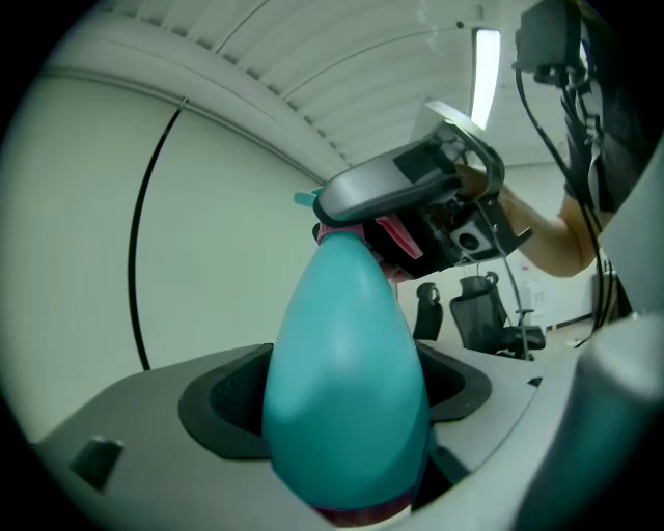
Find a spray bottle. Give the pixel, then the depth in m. <348, 373>, 0.057 m
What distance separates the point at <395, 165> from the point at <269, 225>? 1.276 m.
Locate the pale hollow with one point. Not in the image.
